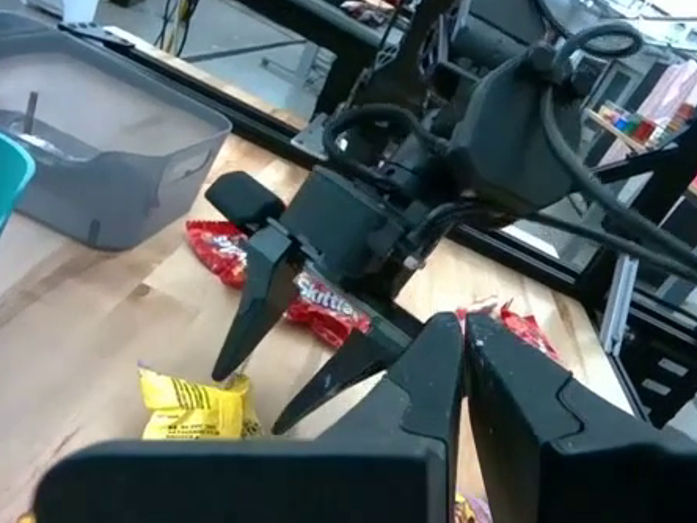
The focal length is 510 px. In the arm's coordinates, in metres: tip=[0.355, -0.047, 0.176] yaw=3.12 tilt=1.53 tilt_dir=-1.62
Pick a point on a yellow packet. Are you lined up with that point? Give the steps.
Yellow packet: at (195, 405)
Going straight down, the gripper lands: below the image
Error right in the image ≈ -0.054 m
Error up in the image ≈ 0.106 m
Image right, in the arm's axes = (cos(yaw), sin(yaw)) = (cos(3.12), sin(3.12)) = (-1.000, 0.022)
Image up, in the arm's axes = (-sin(yaw), cos(yaw)) = (-0.022, -1.000)
Move = error right × image right + error up × image up = -0.054 × (-1.000, 0.022) + 0.106 × (-0.022, -1.000) = (0.052, -0.107) m
Target = tip + move = (0.355, -0.047) + (0.052, -0.107) = (0.407, -0.154) m
Distance to move = √(0.052² + (-0.107)²) = 0.119 m
Lined up (within 0.02 m)? 0.119 ≥ 0.02, so no
